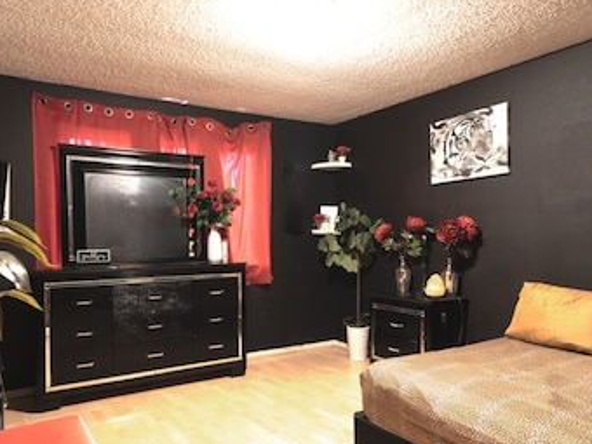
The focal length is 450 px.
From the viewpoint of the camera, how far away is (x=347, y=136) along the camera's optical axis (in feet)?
16.9

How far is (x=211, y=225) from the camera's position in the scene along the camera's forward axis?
13.7 feet

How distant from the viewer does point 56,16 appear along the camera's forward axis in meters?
2.68

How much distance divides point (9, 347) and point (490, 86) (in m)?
4.31

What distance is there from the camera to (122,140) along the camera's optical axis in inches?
157

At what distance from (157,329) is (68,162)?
1556mm

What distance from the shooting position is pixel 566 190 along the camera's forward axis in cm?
314

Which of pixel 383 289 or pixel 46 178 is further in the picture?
pixel 383 289

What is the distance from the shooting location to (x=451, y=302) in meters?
3.64

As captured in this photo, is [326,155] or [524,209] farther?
[326,155]

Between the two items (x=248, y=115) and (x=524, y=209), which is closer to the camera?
(x=524, y=209)

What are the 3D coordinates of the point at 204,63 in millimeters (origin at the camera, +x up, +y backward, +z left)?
(1150, -3403, 670)

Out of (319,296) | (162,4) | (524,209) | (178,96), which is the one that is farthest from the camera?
(319,296)

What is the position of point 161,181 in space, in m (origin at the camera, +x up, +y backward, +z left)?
(0.35, -4.15, 1.23)

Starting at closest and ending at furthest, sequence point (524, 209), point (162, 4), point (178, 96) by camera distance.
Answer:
point (162, 4) → point (524, 209) → point (178, 96)

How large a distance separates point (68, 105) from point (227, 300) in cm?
209

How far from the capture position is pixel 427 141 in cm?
420

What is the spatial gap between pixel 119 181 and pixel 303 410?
2.46 meters

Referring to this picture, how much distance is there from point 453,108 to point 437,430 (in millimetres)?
2859

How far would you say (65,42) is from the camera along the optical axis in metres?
3.03

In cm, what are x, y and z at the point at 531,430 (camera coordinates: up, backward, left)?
(-81, -167, -91)

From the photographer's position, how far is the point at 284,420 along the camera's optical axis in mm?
2931

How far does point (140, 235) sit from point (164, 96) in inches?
50.6
